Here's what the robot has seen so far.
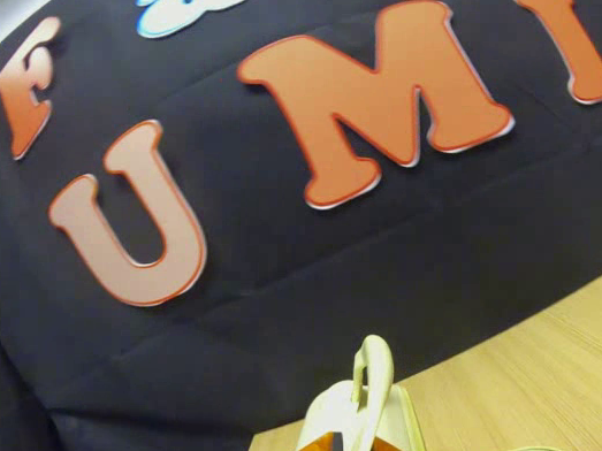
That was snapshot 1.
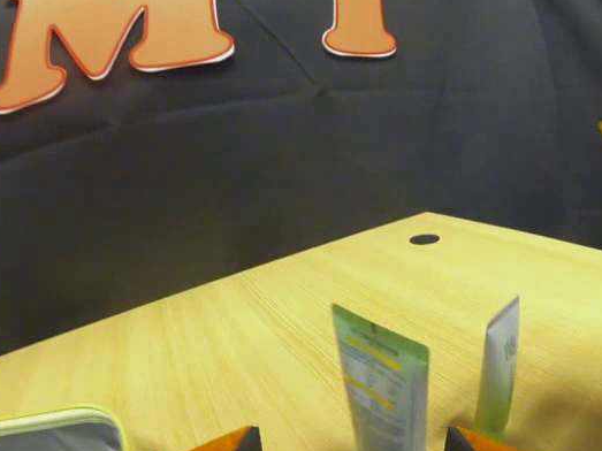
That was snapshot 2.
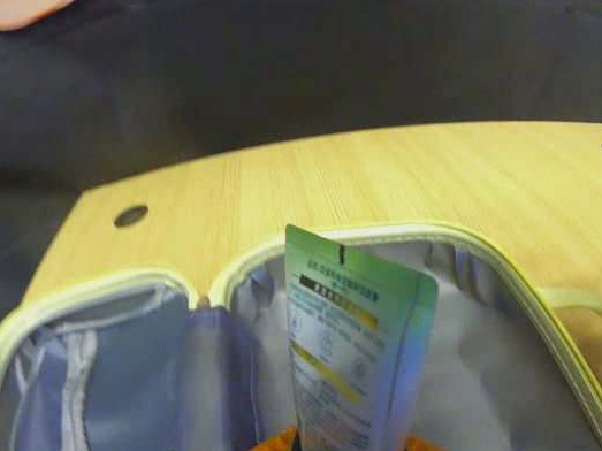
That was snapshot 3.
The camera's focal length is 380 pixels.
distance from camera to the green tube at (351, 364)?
Approx. 81 mm.

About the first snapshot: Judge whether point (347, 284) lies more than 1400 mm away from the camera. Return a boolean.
False

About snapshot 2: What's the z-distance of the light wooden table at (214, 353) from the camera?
Approx. 389 mm.

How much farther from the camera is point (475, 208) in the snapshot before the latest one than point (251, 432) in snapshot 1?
145 mm.

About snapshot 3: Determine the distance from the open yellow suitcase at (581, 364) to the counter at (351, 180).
Approx. 406 mm.

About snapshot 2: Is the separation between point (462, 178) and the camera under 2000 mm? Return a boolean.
True

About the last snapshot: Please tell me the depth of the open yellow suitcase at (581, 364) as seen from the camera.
Approx. 151 mm.

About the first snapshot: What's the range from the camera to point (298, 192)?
Approx. 615 mm.

